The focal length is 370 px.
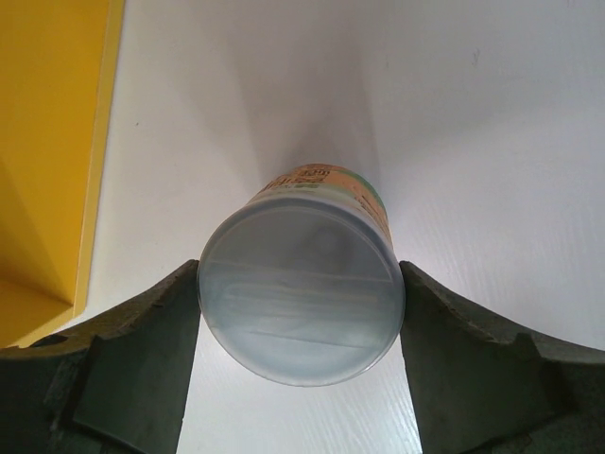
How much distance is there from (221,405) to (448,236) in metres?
0.217

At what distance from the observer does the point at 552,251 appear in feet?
0.707

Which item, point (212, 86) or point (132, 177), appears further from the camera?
point (132, 177)

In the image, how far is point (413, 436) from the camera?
26.8 cm

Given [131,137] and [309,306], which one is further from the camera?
[131,137]

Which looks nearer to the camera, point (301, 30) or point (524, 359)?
point (524, 359)

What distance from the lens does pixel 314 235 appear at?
12.4 centimetres

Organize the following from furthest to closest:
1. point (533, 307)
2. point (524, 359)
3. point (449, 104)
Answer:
point (533, 307) > point (449, 104) > point (524, 359)

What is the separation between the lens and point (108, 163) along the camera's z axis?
25.4 centimetres

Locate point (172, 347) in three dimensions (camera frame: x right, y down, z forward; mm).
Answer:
(-37, 34, 103)

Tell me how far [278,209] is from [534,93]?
16.3 centimetres

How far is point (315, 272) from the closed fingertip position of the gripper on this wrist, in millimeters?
23

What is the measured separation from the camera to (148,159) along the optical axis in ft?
0.812

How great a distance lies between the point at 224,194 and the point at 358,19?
0.131 m

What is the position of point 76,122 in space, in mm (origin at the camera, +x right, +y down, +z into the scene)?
(-151, -68, 240)

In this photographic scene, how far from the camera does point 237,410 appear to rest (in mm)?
292

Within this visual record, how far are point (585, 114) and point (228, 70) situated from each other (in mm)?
200

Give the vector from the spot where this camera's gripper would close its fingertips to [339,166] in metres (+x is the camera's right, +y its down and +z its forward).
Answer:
(0.023, -0.053, 0.075)

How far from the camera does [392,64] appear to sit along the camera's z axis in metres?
0.205

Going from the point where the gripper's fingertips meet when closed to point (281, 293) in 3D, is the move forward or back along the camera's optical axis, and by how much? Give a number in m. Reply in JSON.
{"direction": "back", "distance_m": 0.018}

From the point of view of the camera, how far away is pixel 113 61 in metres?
0.232

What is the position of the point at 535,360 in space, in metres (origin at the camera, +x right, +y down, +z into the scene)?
(0.037, 0.021, 0.058)

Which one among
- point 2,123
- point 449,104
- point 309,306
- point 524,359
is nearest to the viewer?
point 524,359

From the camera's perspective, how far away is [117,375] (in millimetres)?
73

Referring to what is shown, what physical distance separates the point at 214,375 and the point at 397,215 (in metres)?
0.188

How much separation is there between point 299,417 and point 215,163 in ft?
0.657

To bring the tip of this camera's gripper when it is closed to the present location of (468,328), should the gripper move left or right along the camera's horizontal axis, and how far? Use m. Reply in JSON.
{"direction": "right", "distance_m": 0.039}
